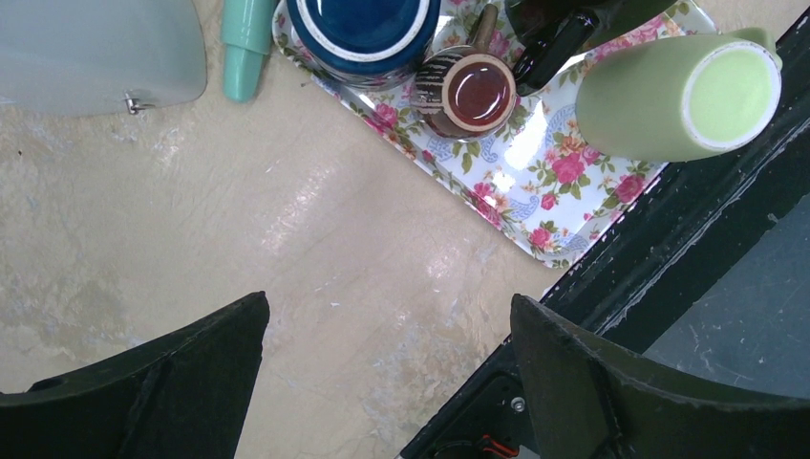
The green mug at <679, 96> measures 7.4 centimetres across.
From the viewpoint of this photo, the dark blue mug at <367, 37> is 21.5 centimetres away.
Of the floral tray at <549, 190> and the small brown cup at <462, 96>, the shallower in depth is the small brown cup.
